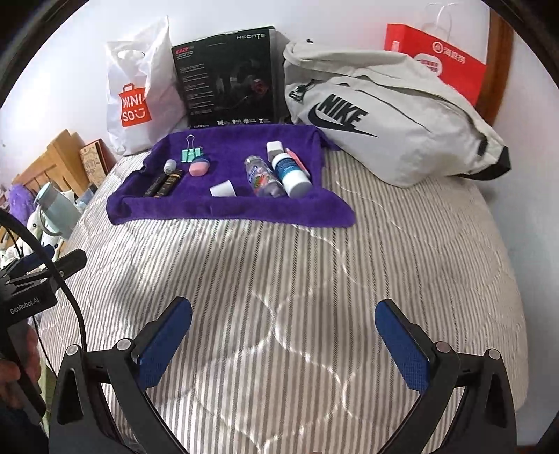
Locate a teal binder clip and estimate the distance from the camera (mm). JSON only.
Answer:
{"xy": [191, 153], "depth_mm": 364}

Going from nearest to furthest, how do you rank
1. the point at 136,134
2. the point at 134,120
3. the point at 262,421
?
1. the point at 262,421
2. the point at 134,120
3. the point at 136,134

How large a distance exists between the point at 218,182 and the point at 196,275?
162 mm

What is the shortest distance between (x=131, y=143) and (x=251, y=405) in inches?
22.41

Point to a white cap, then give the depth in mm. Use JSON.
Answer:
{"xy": [222, 189], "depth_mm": 283}

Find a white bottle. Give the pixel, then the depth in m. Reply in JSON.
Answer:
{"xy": [290, 172], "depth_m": 0.284}

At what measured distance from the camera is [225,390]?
170 mm

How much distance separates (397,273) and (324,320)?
0.108m

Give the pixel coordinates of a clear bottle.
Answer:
(264, 178)

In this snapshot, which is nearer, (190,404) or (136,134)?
(190,404)

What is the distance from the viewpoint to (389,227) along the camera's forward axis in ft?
0.900

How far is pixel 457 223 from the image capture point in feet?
0.902

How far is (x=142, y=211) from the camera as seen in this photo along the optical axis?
0.292 m

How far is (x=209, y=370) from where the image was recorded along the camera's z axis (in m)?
0.182

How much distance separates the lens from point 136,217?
30.4 centimetres

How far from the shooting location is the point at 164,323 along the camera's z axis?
0.262 ft

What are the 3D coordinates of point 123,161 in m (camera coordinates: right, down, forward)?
(-0.428, -0.203, 0.428)

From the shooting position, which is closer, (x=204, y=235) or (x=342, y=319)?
(x=342, y=319)

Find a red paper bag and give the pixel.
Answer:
[436,59]

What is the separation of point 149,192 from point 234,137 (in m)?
0.196

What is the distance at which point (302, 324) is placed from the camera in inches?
8.24

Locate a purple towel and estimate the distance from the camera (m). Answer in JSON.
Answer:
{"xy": [230, 209], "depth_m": 0.273}

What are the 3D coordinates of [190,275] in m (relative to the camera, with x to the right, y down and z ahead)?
(-0.116, 0.047, 0.247)
